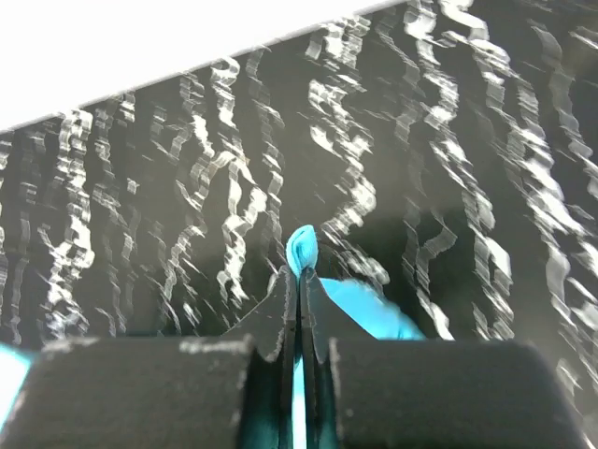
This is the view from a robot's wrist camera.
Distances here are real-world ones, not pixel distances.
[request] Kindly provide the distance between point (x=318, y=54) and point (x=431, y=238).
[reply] 23.0 centimetres.
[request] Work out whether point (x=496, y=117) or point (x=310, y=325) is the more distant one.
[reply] Point (x=496, y=117).
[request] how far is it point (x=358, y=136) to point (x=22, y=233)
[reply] 42.2 centimetres.
